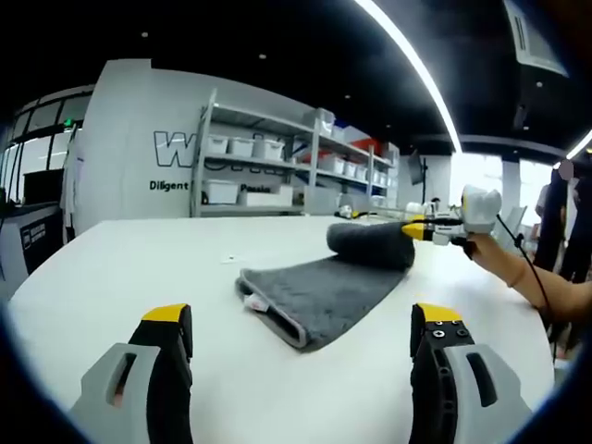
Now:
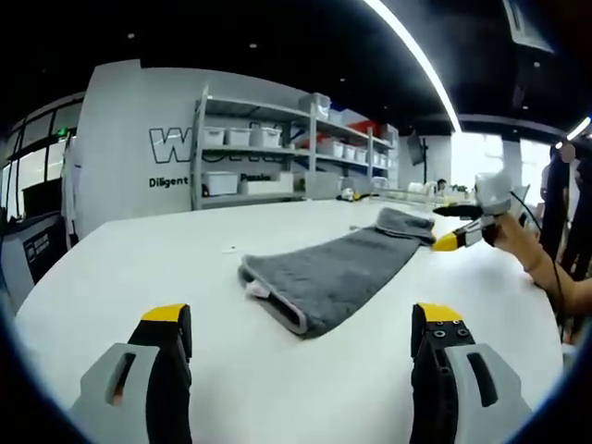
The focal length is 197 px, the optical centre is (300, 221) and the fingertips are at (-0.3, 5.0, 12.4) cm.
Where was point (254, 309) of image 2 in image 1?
[253, 322]
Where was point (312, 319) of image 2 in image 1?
[310, 333]
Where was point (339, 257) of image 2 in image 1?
[336, 274]
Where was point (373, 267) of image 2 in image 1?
[368, 285]
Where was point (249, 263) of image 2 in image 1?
[247, 276]
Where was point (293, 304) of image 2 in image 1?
[292, 318]
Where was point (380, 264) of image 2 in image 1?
[375, 281]
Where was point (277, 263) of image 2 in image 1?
[275, 277]
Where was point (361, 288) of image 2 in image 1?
[357, 304]
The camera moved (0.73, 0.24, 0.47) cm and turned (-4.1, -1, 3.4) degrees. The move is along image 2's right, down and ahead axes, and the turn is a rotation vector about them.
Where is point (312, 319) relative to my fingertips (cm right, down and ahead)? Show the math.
In image 1: (310, 333)
Lens distortion: too large to triangulate
Depth by eye ≈ 16.7 cm
Right of the camera ≈ 1.1 cm
Down from the camera ≈ 9.1 cm
From the fingertips = (right, down, depth) − fingertips = (1.1, 9.1, 16.7) − (-0.3, 5.0, 12.4) = (1.4, 4.1, 4.3) cm
Between the fingers? no
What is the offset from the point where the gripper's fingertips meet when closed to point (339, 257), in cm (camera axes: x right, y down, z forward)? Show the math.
In image 1: (336, 274)
Lens distortion: small
Without the rotation = (336, 274) rotated by (4.1, 1, -3.4) degrees = (342, 257)
Parallax in x = 342 − 339 = 3 px, too small to triangulate
Depth by eye ≈ 32.1 cm
Right of the camera ≈ 6.7 cm
Down from the camera ≈ 6.1 cm
From the fingertips = (right, down, depth) − fingertips = (6.7, 6.1, 32.1) − (-0.3, 5.0, 12.4) = (7.0, 1.1, 19.7) cm
Between the fingers? no
